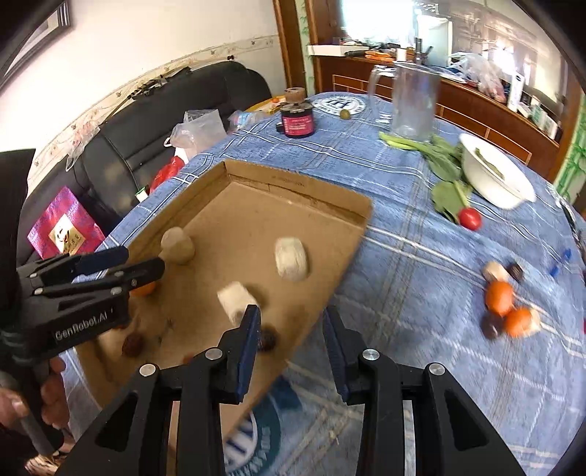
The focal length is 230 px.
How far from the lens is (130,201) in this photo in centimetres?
82.1

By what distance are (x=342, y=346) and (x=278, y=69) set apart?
1.64 metres

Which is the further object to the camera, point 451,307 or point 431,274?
point 431,274

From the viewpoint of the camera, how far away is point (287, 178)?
239 millimetres

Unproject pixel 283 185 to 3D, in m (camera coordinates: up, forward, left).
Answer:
(0.076, 0.250, 0.007)

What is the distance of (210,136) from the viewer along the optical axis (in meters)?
0.66

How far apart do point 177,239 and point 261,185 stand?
12.4 cm

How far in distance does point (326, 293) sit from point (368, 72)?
3.323 feet

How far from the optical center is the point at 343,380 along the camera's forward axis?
64 mm

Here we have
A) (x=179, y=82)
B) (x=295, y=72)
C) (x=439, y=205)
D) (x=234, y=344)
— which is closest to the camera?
(x=234, y=344)

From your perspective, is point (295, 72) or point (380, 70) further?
point (295, 72)

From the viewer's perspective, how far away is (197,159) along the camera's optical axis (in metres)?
0.34

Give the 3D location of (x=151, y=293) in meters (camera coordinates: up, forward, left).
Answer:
(-0.045, 0.208, 0.150)

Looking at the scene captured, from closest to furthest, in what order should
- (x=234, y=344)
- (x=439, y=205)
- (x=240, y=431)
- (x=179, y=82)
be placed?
(x=234, y=344) < (x=240, y=431) < (x=439, y=205) < (x=179, y=82)

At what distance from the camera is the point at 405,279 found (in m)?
0.19

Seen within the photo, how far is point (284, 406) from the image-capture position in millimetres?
140

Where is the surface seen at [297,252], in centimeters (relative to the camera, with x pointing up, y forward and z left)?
(0.0, 18.7, -0.6)

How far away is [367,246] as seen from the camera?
213mm

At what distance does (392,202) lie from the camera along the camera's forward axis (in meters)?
0.23

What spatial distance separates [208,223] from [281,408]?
0.21 meters

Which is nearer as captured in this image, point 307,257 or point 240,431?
point 240,431

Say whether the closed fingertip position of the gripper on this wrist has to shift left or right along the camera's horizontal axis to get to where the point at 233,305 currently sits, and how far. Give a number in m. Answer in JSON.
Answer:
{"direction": "left", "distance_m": 0.044}

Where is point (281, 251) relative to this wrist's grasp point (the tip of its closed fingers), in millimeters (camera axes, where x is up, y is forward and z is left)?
(37, 60, 8)

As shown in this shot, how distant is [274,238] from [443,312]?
0.595 ft

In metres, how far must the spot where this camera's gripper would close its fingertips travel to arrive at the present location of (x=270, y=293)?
0.07

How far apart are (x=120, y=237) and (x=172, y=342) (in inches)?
7.51

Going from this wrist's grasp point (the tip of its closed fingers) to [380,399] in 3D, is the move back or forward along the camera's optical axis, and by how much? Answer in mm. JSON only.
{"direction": "back", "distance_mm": 80}
